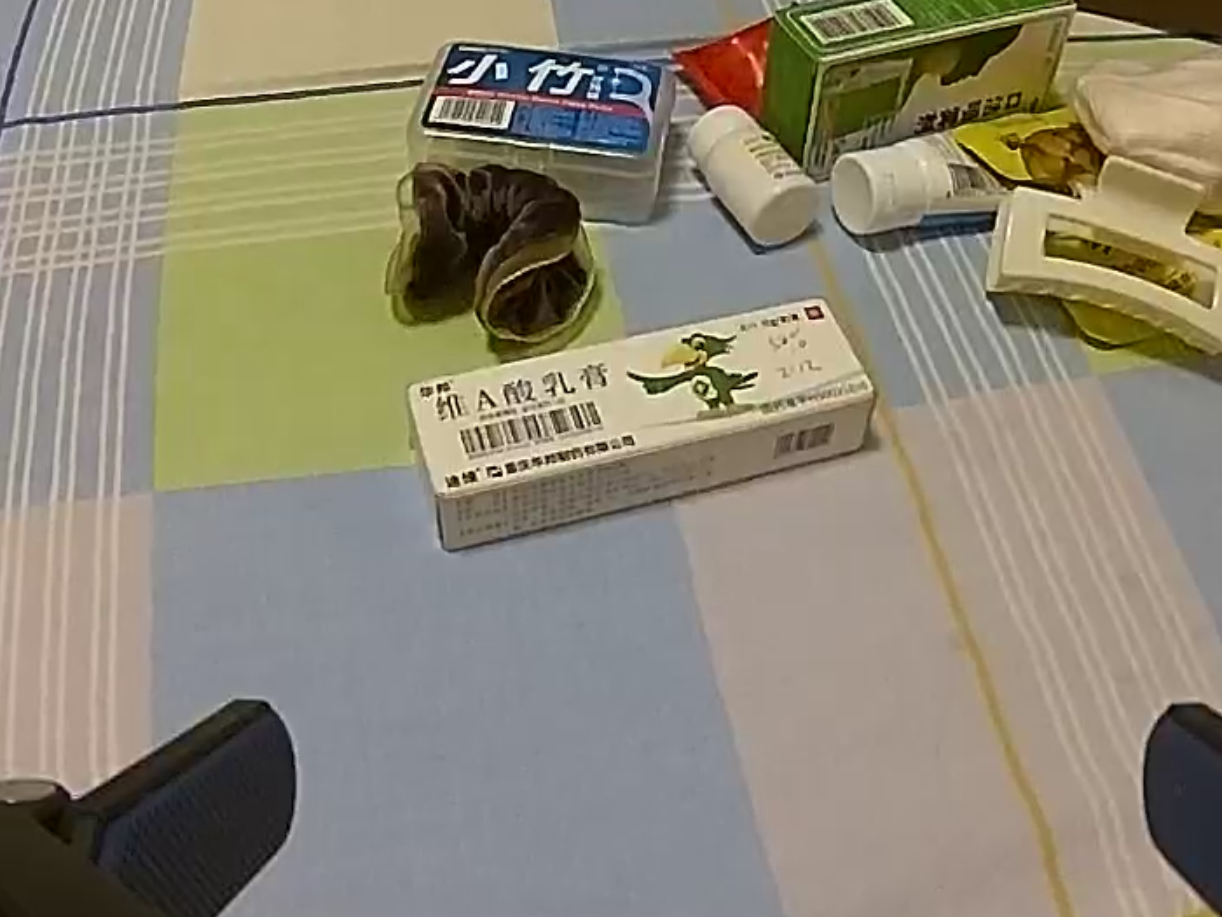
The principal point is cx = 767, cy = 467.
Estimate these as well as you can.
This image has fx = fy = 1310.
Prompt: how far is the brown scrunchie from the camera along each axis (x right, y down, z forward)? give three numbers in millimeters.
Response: -69, -49, 394

